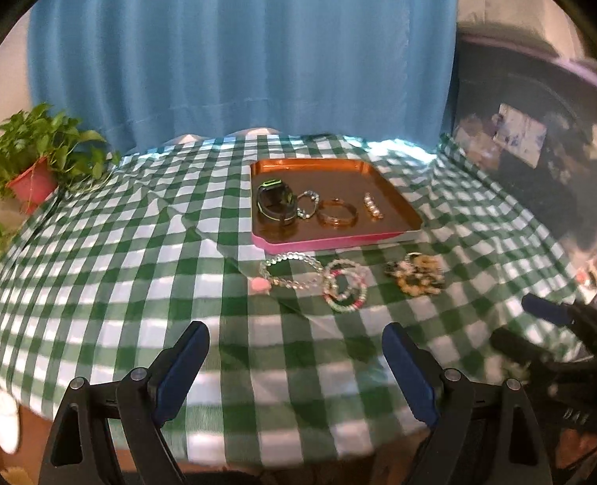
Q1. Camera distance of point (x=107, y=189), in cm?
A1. It's about 41.7 cm away.

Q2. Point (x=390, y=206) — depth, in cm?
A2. 39.1 cm.

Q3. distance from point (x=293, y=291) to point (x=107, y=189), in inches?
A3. Roughly 19.6 in.

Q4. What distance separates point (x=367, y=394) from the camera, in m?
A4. That's 0.170 m.

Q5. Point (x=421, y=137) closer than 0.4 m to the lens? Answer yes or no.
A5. No.

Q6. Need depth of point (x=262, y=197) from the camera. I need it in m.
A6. 0.336 m from the camera.

